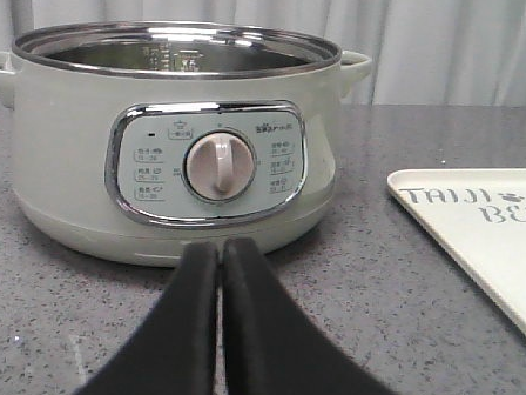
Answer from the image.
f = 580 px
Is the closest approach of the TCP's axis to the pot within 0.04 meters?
No.
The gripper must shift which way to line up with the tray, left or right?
right
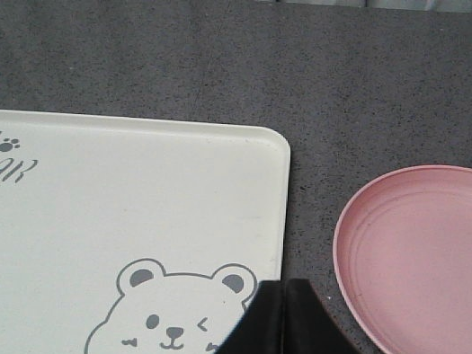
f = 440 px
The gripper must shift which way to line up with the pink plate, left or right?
right
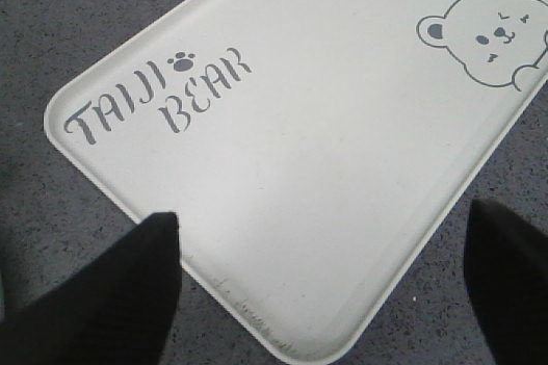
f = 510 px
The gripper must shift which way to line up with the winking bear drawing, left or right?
right
